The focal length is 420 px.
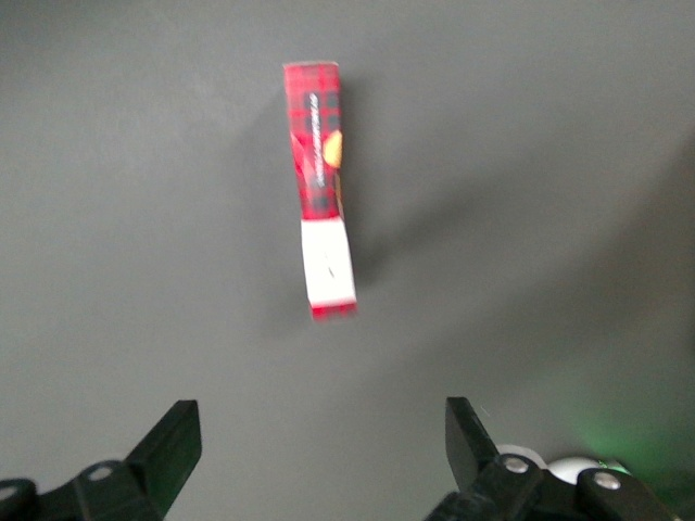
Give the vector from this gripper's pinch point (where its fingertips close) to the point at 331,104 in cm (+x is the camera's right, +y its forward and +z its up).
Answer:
(-0.3, 16.4, 17.8)

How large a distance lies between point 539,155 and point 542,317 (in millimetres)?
196

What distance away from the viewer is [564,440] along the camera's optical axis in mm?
585

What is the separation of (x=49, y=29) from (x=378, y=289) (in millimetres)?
393

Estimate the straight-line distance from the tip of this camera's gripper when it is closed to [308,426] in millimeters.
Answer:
399

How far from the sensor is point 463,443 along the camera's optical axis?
123 mm

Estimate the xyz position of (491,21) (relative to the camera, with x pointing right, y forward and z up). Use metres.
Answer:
(0.135, 0.402, 0.236)

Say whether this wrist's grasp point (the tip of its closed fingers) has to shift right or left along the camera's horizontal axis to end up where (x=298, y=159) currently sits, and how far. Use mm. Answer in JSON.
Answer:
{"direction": "left", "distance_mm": 30}

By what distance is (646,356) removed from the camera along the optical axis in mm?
552

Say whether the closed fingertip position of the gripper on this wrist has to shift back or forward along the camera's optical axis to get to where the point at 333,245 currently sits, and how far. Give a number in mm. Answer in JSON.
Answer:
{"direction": "forward", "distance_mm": 197}

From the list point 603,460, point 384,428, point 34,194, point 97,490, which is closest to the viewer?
point 97,490

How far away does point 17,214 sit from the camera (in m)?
0.415

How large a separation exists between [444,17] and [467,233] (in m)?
0.217

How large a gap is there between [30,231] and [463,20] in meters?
0.474

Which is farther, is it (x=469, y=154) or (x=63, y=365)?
(x=63, y=365)

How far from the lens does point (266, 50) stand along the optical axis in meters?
0.391

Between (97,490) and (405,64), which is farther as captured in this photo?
(405,64)

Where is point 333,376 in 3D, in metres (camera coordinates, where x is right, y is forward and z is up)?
(-0.020, 0.512, -0.134)

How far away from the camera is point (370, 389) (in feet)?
1.717

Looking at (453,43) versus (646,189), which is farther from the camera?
(646,189)

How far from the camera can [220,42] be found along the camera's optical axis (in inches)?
15.17

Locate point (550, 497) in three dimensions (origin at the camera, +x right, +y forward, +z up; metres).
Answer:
(0.047, 0.098, -0.054)

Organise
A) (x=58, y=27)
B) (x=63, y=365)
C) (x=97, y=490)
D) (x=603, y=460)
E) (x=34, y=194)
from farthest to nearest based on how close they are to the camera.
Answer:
(x=603, y=460), (x=63, y=365), (x=34, y=194), (x=58, y=27), (x=97, y=490)

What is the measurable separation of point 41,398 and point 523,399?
0.589 metres

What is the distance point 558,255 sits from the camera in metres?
0.491

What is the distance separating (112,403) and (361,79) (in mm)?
457

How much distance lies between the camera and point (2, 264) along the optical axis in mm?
429
